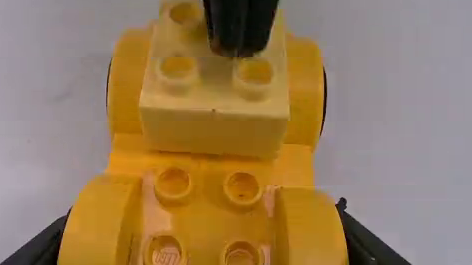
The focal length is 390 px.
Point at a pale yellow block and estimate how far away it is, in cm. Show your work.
Location: (213, 128)
Edge pixels: (145, 71), (289, 84)
Size in pixels = √((289 − 145)² + (84 − 71)²) = 145 px
Real size ≈ 3.2 cm
Depth = focal length × real size ÷ size in pixels = 390 × 3.2 ÷ 145 = 8.6 cm
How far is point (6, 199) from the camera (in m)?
0.11
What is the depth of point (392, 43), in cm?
15.1
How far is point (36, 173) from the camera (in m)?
0.12
